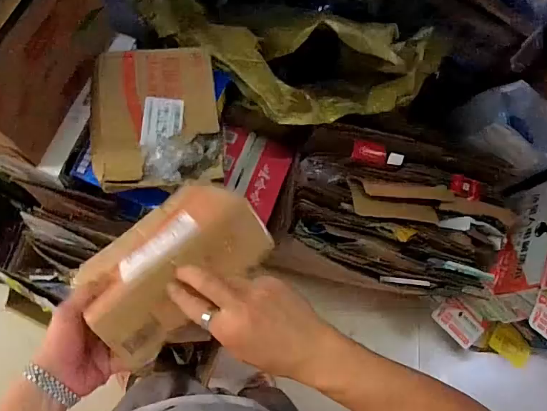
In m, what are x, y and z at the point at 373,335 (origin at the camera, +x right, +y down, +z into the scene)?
(0.349, 0.426, 1.426)

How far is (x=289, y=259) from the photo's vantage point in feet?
3.536

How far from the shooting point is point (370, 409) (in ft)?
1.160

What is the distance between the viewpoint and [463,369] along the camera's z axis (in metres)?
1.524

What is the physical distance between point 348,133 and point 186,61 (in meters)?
0.394

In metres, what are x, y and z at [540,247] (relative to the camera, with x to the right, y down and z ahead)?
(0.719, 0.069, 1.019)

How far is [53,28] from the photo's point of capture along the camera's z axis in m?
0.638

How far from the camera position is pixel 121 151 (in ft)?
2.367

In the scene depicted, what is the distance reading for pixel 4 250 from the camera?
1.093 m

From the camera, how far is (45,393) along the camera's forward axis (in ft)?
1.198

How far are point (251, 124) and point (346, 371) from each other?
836 millimetres

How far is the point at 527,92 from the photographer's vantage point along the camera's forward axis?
3.629 ft

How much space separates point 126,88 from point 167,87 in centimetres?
7.6

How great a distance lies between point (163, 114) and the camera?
76.3 cm

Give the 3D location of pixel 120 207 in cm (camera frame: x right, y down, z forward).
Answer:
(-30.9, -0.1, 85.9)
